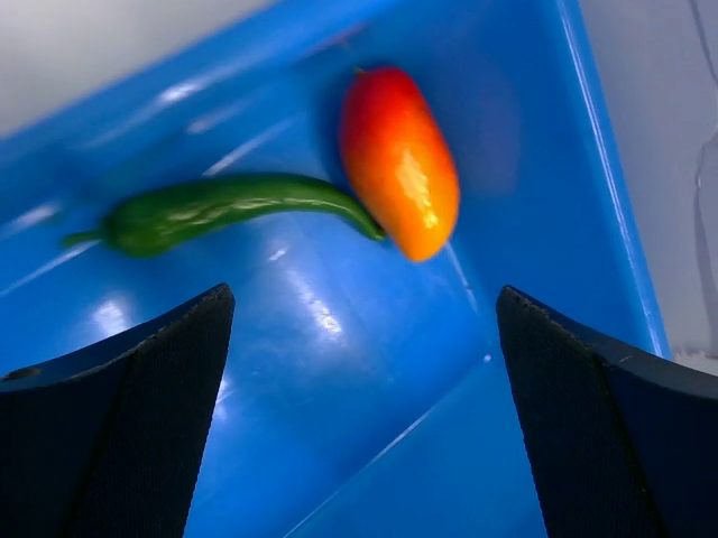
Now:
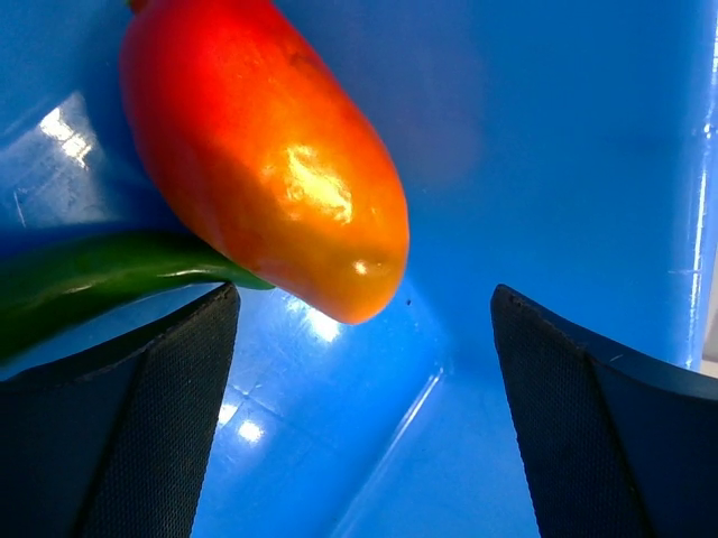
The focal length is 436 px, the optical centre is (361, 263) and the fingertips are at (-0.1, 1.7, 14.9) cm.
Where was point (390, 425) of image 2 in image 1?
[442, 383]
